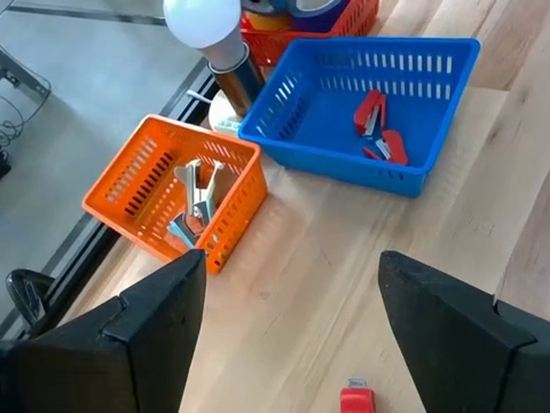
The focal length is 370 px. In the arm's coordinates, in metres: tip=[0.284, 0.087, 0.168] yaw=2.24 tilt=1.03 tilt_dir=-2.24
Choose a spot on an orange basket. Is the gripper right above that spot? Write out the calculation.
Orange basket: pixel (136, 195)
Going straight down, the gripper lands at: (370, 385)
Offset right in the image ≈ -0.199 m
Offset up in the image ≈ 0.190 m
Image right, in the arm's axes = (cos(yaw), sin(yaw)) = (cos(2.24), sin(2.24)) = (-0.620, 0.784)
Image up, in the arm's axes = (-sin(yaw), cos(yaw)) = (-0.784, -0.620)
Move = offset right × image right + offset up × image up = -0.199 × (-0.620, 0.784) + 0.190 × (-0.784, -0.620) = (-0.026, -0.274) m
New position = tip + move = (0.284, 0.087) + (-0.026, -0.274) = (0.258, -0.187) m
Distance to move = √((-0.026)² + (-0.274)²) = 0.275 m
Lined up (within 0.02 m)? 0.275 ≥ 0.02, so no
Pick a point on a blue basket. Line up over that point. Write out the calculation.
Blue basket: pixel (299, 124)
Going straight down, the gripper lands at: (370, 385)
Offset right in the image ≈ -0.024 m
Offset up in the image ≈ 0.226 m
Image right, in the arm's axes = (cos(yaw), sin(yaw)) = (cos(2.24), sin(2.24)) = (-0.620, 0.784)
Image up, in the arm's axes = (-sin(yaw), cos(yaw)) = (-0.784, -0.620)
Move = offset right × image right + offset up × image up = -0.024 × (-0.620, 0.784) + 0.226 × (-0.784, -0.620) = (-0.162, -0.159) m
New position = tip + move = (0.284, 0.087) + (-0.162, -0.159) = (0.122, -0.072) m
Distance to move = √((-0.162)² + (-0.159)²) = 0.227 m
Lined up already (within 0.02 m)? 0.227 ≥ 0.02, so no
